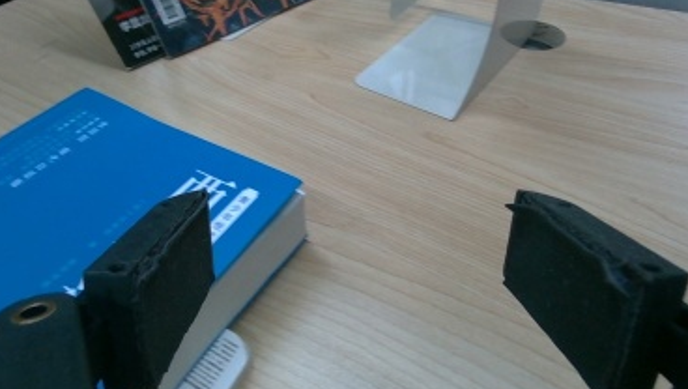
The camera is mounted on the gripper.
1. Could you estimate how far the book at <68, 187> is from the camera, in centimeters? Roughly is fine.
Around 19 centimeters
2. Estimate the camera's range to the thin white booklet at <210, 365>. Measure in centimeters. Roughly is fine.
Around 16 centimeters
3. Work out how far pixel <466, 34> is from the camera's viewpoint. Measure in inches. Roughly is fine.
Around 13 inches
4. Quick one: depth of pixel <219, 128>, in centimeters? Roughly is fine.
Around 28 centimeters
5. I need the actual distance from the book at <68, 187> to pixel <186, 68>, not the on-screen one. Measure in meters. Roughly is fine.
Around 0.18 meters
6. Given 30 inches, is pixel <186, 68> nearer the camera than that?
Yes
